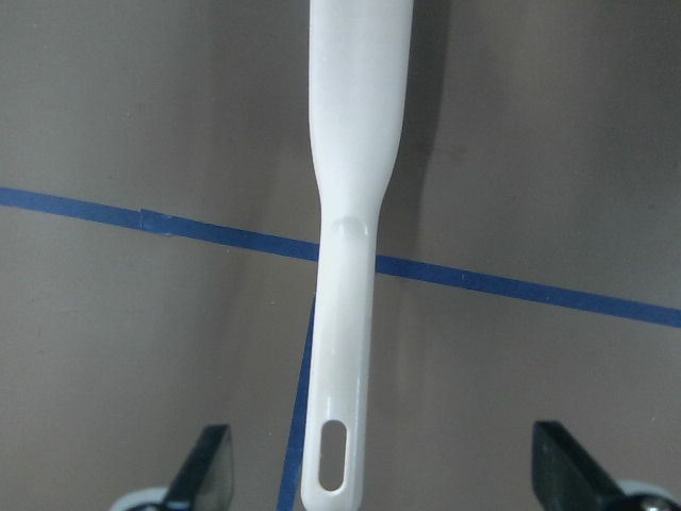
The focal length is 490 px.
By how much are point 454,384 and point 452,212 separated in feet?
0.321

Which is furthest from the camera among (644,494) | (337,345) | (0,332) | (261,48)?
(0,332)

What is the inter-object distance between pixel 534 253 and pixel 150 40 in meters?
0.220

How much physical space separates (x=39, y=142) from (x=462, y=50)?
217 millimetres

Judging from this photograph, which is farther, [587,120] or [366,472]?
[366,472]

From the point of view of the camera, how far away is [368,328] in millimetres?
200

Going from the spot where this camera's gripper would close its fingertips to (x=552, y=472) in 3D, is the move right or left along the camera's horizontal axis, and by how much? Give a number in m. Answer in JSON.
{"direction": "right", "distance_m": 0.044}

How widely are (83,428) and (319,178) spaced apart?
0.710ft

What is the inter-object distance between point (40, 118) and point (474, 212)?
225 millimetres

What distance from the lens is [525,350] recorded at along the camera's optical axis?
10.63 inches

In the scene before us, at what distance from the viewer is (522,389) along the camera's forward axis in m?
0.276

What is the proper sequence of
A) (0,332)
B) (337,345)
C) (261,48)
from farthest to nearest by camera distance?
1. (0,332)
2. (261,48)
3. (337,345)

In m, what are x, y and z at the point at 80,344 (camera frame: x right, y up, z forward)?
(-0.150, -0.052, 0.277)

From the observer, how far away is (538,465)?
141 millimetres

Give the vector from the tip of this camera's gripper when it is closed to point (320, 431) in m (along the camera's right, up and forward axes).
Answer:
(-0.021, -0.012, 0.038)

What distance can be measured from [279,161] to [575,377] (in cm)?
20.0

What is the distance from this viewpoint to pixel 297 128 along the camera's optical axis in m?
0.245

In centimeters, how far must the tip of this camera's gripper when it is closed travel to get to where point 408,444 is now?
13.8

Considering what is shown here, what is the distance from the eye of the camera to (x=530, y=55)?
0.234 meters

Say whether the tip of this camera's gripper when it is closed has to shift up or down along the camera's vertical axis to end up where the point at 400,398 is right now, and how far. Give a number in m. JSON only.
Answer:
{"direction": "down", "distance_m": 0.023}

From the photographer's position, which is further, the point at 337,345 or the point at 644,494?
the point at 337,345

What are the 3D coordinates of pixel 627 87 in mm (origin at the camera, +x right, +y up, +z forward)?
(135, 79, 236)

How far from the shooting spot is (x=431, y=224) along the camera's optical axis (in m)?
0.255

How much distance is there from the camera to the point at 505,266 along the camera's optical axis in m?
0.259

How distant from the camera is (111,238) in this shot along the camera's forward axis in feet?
0.859

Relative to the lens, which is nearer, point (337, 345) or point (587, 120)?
point (337, 345)

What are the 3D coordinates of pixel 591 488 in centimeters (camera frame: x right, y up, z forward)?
(5.5, -5.3, 11.1)
